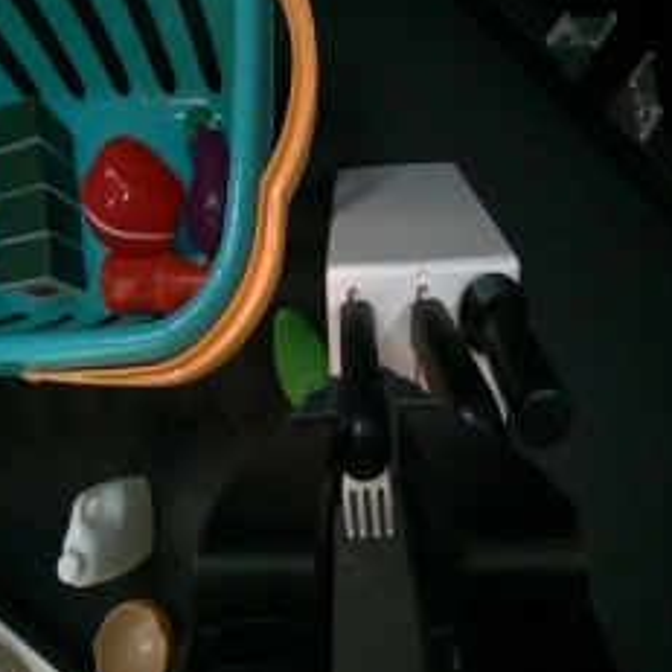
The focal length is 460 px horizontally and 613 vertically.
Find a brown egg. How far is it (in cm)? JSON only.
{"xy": [135, 650], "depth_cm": 26.1}
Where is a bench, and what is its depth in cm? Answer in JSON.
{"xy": [606, 525], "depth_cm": 26.8}
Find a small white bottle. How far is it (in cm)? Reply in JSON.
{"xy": [106, 528], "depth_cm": 24.4}
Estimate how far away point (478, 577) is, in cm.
7.0
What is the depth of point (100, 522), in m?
0.242
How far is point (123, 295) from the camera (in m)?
0.272
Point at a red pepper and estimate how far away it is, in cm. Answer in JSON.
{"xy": [129, 187], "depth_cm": 25.9}
